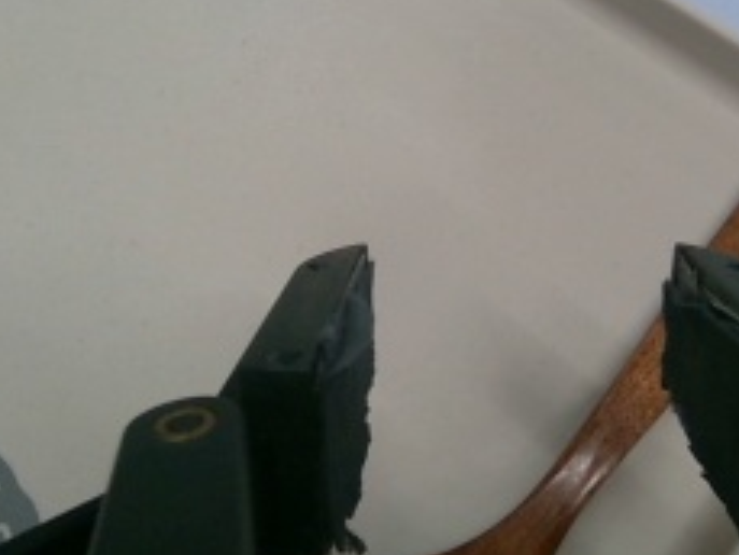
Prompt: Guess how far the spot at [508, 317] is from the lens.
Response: about 14.6cm

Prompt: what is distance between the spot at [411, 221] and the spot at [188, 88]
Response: about 6.7cm

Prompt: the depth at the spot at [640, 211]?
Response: about 15.0cm

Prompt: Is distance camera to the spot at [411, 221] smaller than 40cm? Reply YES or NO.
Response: YES

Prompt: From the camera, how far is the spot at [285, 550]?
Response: about 7.5cm

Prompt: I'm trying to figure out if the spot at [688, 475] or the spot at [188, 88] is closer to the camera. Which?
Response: the spot at [688, 475]

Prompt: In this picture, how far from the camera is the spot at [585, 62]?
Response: about 16.4cm

